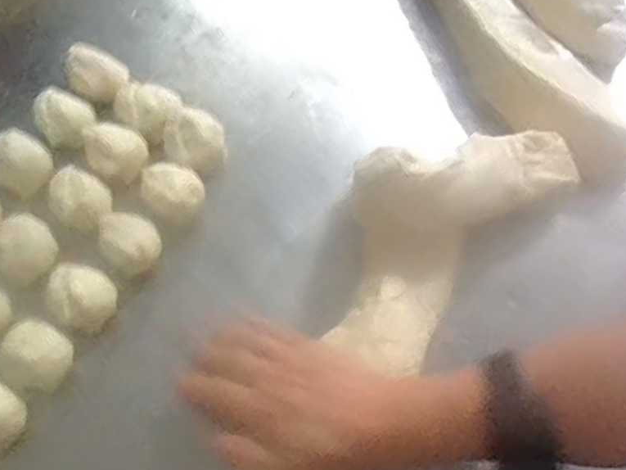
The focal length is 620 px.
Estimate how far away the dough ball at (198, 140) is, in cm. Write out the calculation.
Edge pixels: (166, 127), (226, 155)
Physical size ≈ 5.9 cm
Size in pixels = √((226 − 166)² + (155 − 127)²) = 66 px
Distance = focal length × physical size ÷ size in pixels = 620 × 5.9 ÷ 66 = 55.4 cm
